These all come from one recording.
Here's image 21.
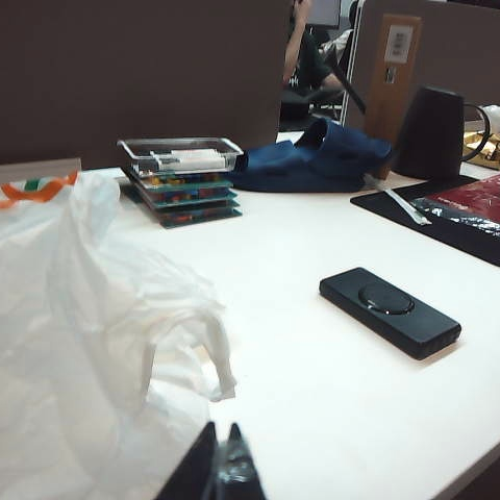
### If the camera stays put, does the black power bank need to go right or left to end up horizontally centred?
left

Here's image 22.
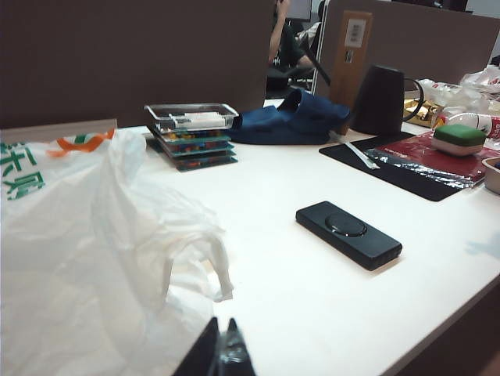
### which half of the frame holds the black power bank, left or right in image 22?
right

